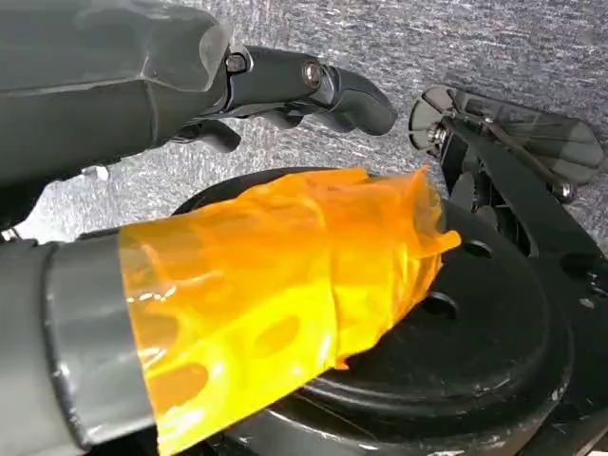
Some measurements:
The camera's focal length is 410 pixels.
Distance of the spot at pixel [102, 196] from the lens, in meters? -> 1.134
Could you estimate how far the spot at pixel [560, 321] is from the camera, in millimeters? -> 109
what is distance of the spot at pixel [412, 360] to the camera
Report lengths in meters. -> 0.085
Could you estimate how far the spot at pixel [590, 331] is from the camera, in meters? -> 0.184
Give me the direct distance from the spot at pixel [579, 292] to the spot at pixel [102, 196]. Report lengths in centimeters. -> 117.5
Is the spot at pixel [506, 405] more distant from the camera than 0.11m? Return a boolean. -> false
